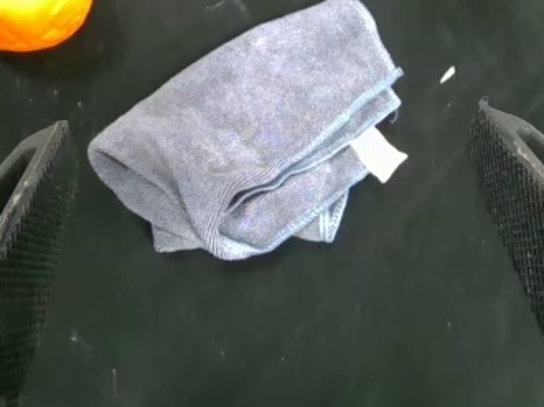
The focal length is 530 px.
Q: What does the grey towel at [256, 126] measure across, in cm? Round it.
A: approximately 12 cm
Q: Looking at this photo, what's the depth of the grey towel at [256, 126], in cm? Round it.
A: approximately 28 cm
